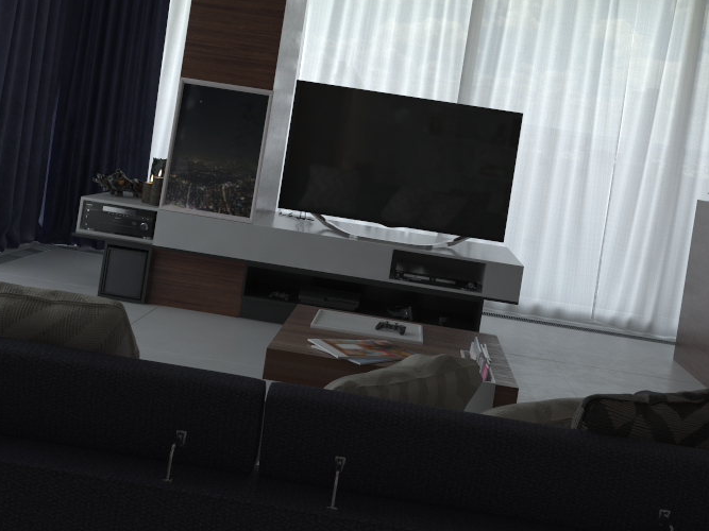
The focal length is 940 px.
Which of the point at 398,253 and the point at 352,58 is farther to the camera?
the point at 352,58

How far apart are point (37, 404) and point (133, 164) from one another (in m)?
4.91

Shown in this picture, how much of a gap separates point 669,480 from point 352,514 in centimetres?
53

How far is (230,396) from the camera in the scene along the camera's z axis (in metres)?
1.63

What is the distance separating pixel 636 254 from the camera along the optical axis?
6300mm

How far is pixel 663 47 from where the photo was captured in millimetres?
6059

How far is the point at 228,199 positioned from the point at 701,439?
11.5 feet

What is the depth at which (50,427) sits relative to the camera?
1.68m

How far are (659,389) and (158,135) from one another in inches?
144

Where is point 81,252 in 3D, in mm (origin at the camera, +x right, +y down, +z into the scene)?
(-1807, -94, 6305)

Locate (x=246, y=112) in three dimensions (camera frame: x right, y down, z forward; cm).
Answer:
(-57, -80, 487)

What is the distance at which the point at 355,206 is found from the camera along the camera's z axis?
5060mm

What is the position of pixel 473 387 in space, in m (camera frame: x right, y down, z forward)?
(0.24, 0.24, 1.90)

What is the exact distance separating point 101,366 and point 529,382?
3200 millimetres

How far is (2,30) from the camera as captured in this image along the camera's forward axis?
17.4 ft

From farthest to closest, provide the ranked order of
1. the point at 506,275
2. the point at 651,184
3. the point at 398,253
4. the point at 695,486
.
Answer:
the point at 651,184 > the point at 398,253 > the point at 506,275 > the point at 695,486

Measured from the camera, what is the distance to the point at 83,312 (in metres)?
1.69

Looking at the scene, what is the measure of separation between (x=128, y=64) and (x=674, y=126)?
12.2 ft

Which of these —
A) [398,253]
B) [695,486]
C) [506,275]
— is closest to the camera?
[695,486]

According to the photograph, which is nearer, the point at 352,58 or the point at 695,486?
the point at 695,486

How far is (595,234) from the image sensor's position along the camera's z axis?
20.7 feet

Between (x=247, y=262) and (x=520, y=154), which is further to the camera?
(x=520, y=154)

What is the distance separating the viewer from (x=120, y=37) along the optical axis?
20.5ft
